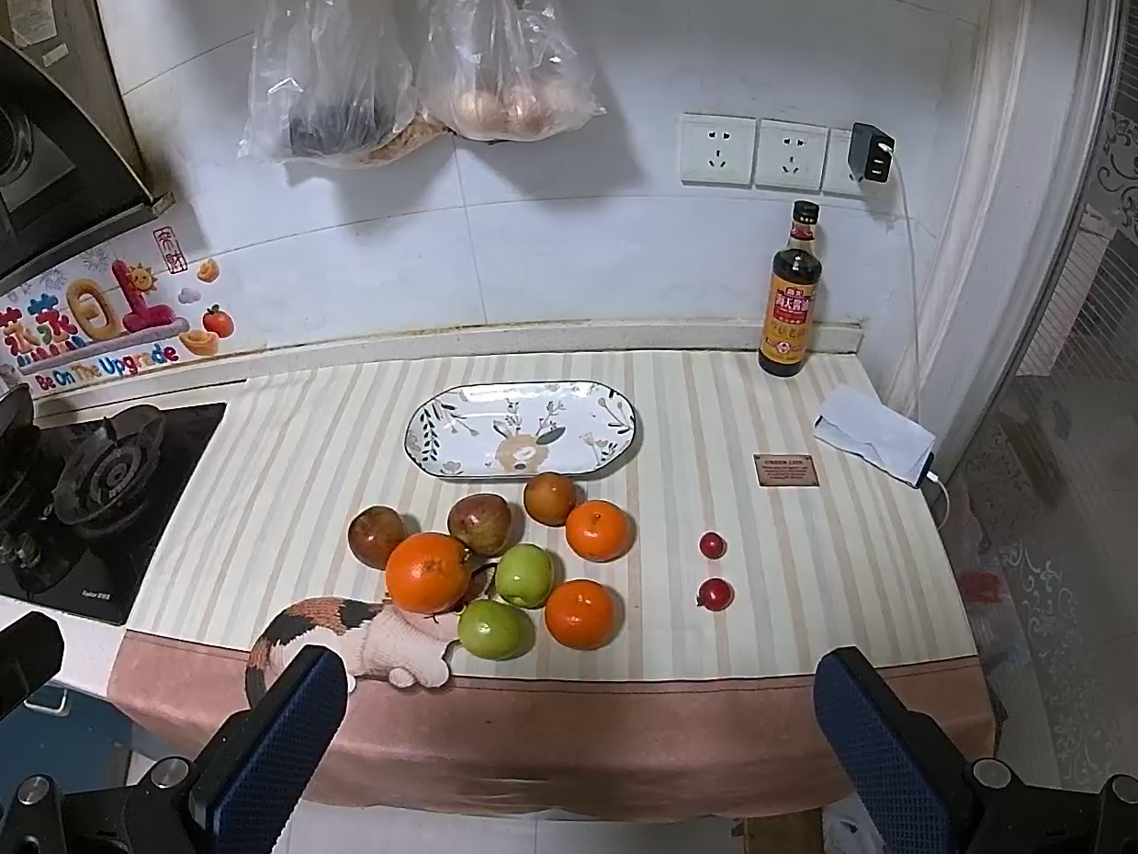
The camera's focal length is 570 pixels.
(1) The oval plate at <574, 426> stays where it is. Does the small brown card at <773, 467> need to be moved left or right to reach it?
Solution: Left.
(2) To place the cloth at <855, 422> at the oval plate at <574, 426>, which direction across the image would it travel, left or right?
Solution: Left.
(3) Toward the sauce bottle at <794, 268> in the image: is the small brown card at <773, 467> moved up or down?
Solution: Up.
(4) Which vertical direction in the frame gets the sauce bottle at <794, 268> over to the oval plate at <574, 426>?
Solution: Down.
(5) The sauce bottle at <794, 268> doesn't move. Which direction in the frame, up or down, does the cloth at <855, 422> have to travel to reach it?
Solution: Up.
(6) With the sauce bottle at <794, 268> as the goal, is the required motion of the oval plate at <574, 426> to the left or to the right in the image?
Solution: Right.
